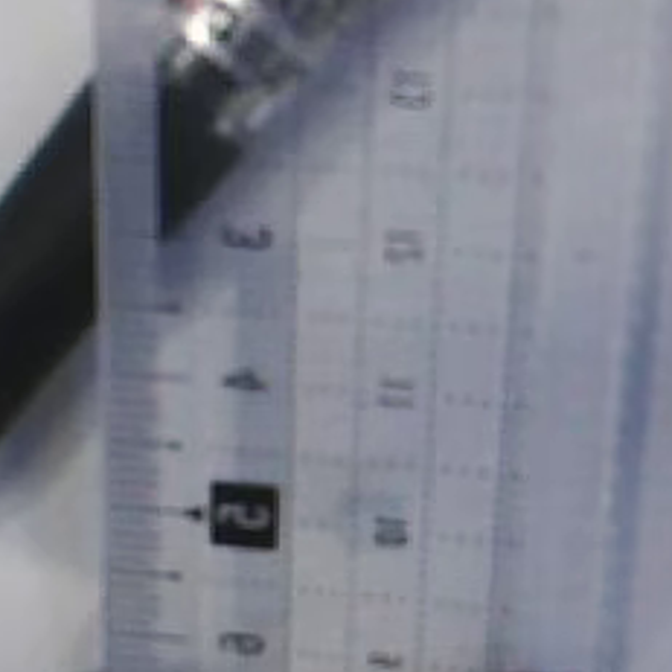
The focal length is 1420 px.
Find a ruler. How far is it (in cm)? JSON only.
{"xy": [376, 365], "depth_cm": 10.0}
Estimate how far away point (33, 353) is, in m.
0.103
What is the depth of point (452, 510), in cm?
10.3
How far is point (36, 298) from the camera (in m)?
0.101
